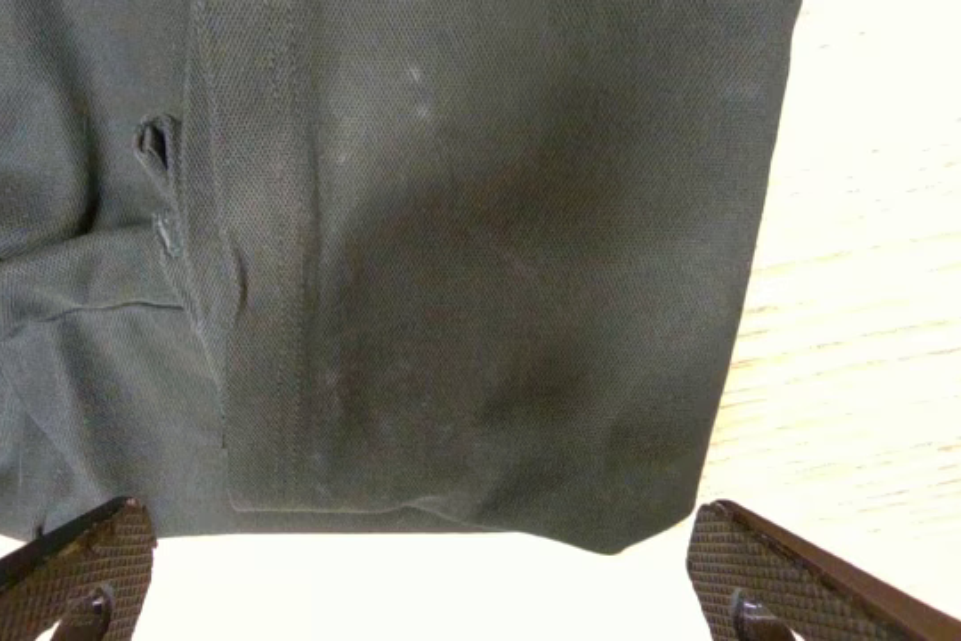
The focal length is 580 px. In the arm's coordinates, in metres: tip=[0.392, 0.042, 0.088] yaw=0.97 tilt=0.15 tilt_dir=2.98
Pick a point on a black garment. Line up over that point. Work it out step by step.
Black garment: pixel (372, 326)
Spot straight below the gripper: (438, 361)
Gap right in the picture ≈ -0.019 m
Gap up in the picture ≈ 0.010 m
Picture right, in the arm's axes = (cos(yaw), sin(yaw)) = (cos(0.97), sin(0.97)) = (0.565, 0.825)
Picture up, in the arm's axes = (-sin(yaw), cos(yaw)) = (-0.825, 0.565)
Move = gap right × picture right + gap up × picture up = -0.019 × (0.565, 0.825) + 0.010 × (-0.825, 0.565) = (-0.019, -0.010) m
New position = tip + move = (0.392, 0.042) + (-0.019, -0.010) = (0.373, 0.032) m
Distance to move = √((-0.019)² + (-0.010)²) = 0.021 m
Already lined up (within 0.02 m)? 0.021 ≥ 0.02, so no
